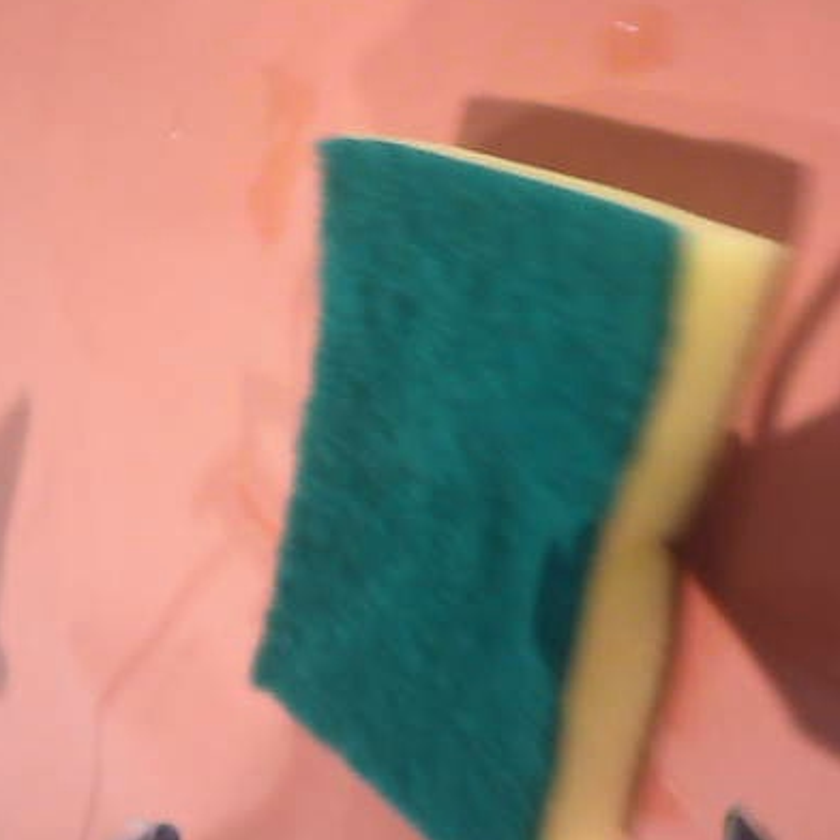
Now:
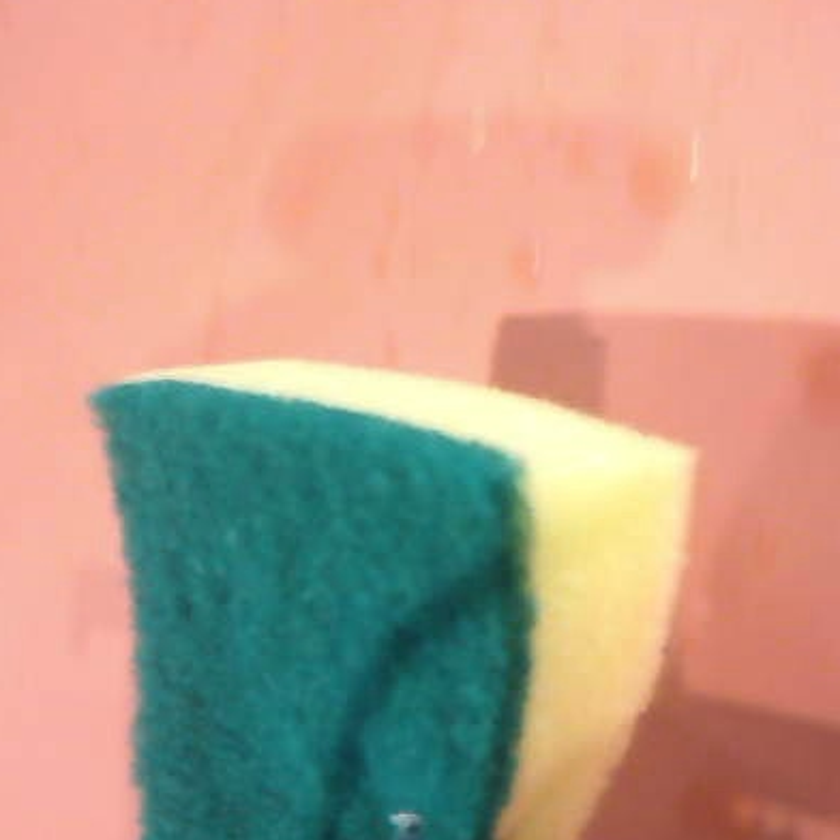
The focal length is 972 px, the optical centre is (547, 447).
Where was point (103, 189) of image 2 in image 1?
out of view
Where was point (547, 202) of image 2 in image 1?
out of view
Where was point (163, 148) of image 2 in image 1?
out of view
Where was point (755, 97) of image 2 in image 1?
out of view
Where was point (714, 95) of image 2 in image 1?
out of view
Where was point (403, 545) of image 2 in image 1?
moved
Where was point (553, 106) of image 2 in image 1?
out of view
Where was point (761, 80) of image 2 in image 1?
out of view
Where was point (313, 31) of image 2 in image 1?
out of view
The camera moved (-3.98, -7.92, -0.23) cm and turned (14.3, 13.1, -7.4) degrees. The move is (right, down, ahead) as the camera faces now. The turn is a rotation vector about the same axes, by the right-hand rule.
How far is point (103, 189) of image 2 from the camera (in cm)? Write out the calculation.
Match in image 1: out of view, so can't triangulate
Estimated depth ≈ 25.3 cm
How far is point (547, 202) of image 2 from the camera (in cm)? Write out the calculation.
Match in image 1: out of view, so can't triangulate
Estimated depth ≈ 19.4 cm
